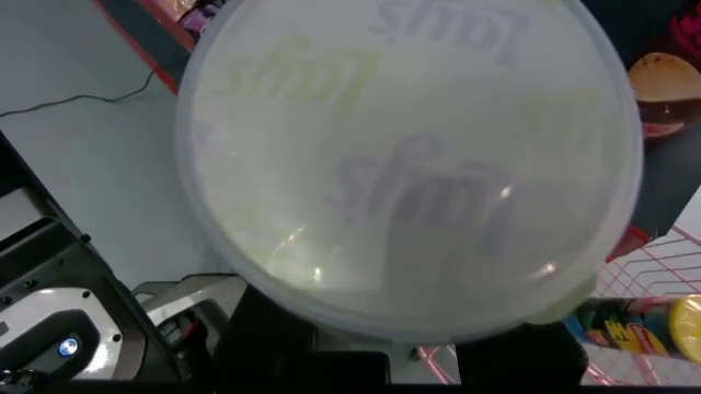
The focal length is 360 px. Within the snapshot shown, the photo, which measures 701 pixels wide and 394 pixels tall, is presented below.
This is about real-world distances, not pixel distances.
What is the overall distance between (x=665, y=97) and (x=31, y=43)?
6.364 feet

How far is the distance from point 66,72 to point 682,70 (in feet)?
5.92

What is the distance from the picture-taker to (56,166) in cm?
129.2

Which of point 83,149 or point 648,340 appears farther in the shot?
point 83,149

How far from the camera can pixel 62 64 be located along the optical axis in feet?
4.61

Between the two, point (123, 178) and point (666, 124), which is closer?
point (666, 124)

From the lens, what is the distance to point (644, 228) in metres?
0.28

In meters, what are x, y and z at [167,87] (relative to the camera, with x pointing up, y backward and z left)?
(0.433, -1.393, 0.702)

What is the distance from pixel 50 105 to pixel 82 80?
0.15 m

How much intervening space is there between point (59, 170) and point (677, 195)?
1.65m

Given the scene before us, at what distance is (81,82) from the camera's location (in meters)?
1.40

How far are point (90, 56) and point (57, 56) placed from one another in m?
0.12

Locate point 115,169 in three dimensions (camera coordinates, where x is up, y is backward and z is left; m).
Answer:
(0.107, -1.317, 0.852)

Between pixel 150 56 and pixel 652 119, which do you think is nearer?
pixel 652 119

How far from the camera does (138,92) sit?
1401 mm

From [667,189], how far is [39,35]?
1.97 meters

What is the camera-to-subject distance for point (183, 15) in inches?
35.90

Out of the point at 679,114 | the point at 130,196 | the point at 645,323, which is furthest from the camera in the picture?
the point at 130,196

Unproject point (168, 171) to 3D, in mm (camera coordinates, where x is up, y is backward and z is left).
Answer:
(99, -1316, 658)

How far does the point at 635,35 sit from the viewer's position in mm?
371

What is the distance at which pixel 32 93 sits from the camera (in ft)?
4.45

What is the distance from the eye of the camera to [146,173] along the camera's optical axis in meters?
1.32

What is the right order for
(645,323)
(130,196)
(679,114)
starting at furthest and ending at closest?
(130,196) → (645,323) → (679,114)
